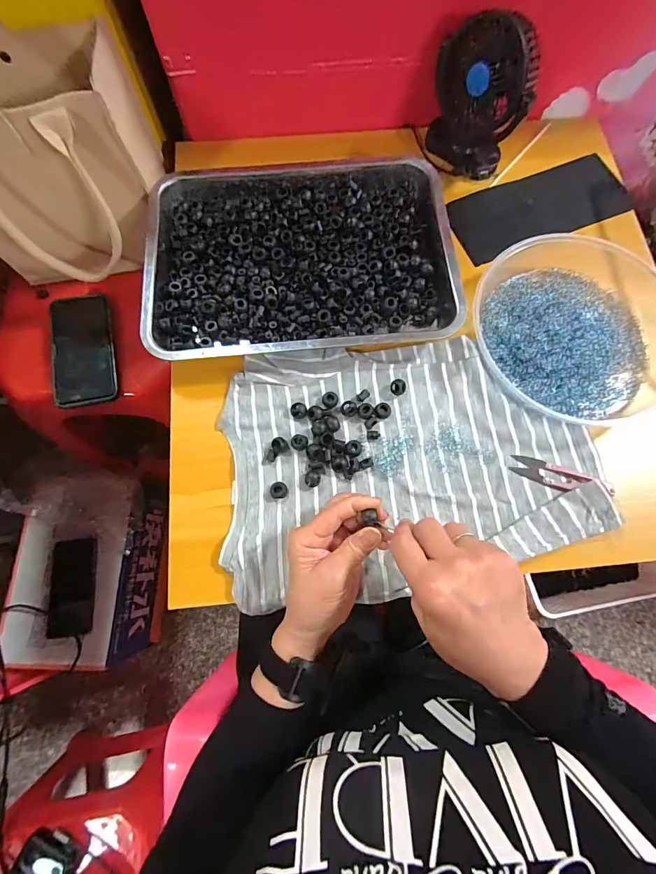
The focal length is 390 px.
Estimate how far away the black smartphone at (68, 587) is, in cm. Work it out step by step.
Opposite edges: (74, 538), (67, 638)
Actual size across the view ≈ 18.0 cm
Apparent size = √((74 − 67)² + (638 − 538)²) = 100 px
Depth = focal length × actual size / apparent size = 390 × 18.0 / 100 = 70.2 cm
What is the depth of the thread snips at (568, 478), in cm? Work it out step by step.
Opposite edges: (513, 460), (614, 493)
Actual size across the view ≈ 10.9 cm
Apparent size = √((614 − 513)² + (493 − 460)²) = 106 px
Depth = focal length × actual size / apparent size = 390 × 10.9 / 106 = 40.1 cm
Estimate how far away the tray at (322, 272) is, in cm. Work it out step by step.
Opposite edges: (142, 280), (456, 256)
Actual size across the view ≈ 36.9 cm
Apparent size = √((456 − 142)² + (280 − 256)²) = 315 px
Depth = focal length × actual size / apparent size = 390 × 36.9 / 315 = 45.7 cm
